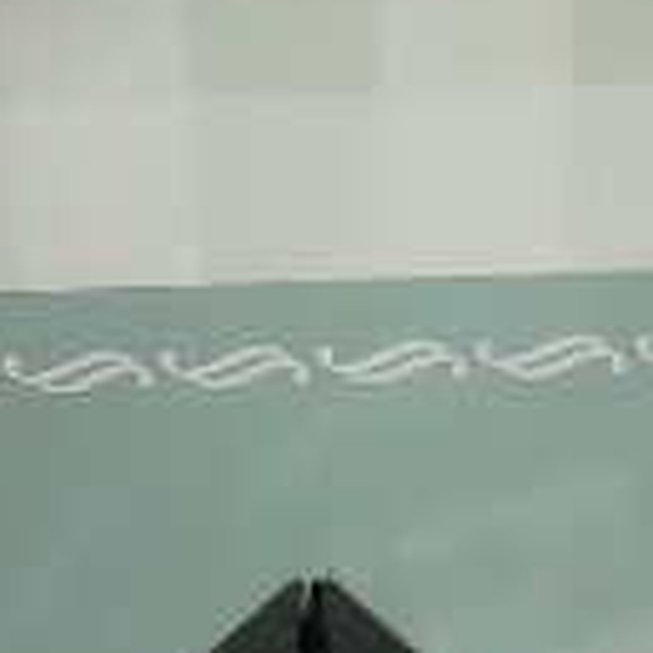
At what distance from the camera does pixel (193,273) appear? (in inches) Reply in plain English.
From where the picture was taken, pixel (193,273) is about 10.5 in away.
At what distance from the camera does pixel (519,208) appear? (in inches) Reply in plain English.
The distance between the lens and pixel (519,208) is 10.4 in.
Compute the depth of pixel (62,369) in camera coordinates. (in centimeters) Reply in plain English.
The range from the camera to pixel (62,369) is 27.1 cm.
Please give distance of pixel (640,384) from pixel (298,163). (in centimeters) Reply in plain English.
As the crow flies, pixel (640,384) to pixel (298,163) is 9.6 cm.
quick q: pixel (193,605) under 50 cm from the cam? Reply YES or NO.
YES
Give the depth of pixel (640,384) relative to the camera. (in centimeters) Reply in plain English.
The estimated depth of pixel (640,384) from the camera is 27.5 cm.
